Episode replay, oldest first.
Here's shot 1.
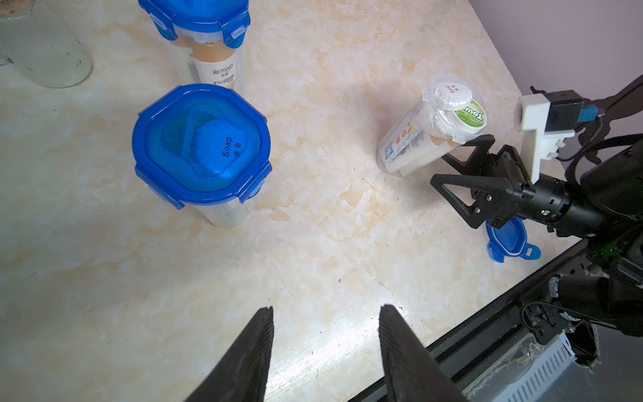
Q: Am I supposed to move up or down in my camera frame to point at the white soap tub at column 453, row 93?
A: That's a move up.
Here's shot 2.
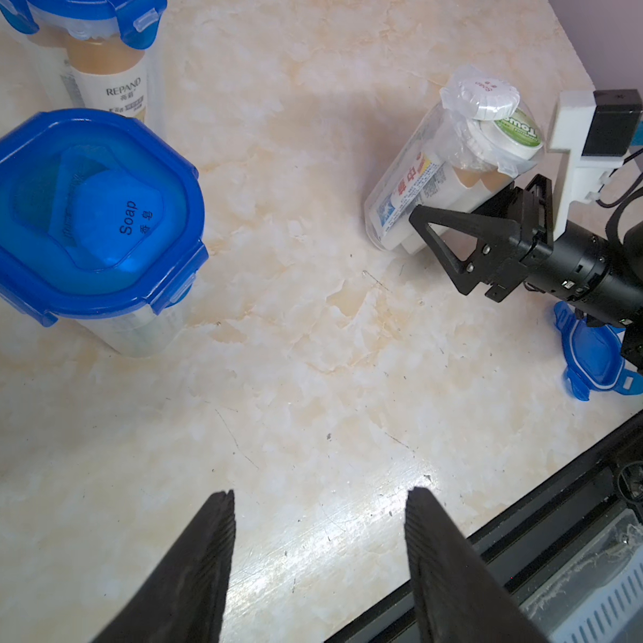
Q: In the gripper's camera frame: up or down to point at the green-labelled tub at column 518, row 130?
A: Go up.
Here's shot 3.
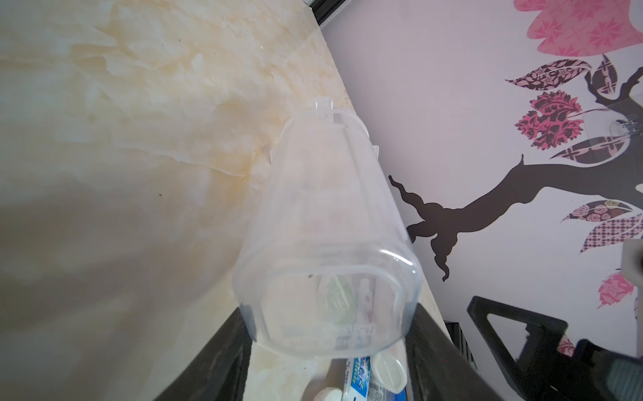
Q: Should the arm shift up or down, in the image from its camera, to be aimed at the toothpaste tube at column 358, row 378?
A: Shift down, then it points at the toothpaste tube at column 358, row 378.
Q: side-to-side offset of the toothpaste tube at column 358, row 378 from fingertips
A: Just about 0.027 m to the right.
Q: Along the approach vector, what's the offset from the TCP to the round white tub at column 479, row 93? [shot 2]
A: About 0.214 m, forward only.
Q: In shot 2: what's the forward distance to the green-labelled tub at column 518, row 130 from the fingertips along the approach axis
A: That'd be 0.206 m.
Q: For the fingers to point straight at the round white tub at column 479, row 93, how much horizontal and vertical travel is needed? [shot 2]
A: Shift it 0.109 m to the right and 0.100 m up.
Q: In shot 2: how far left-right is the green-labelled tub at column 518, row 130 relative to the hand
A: About 0.137 m to the right, I think.
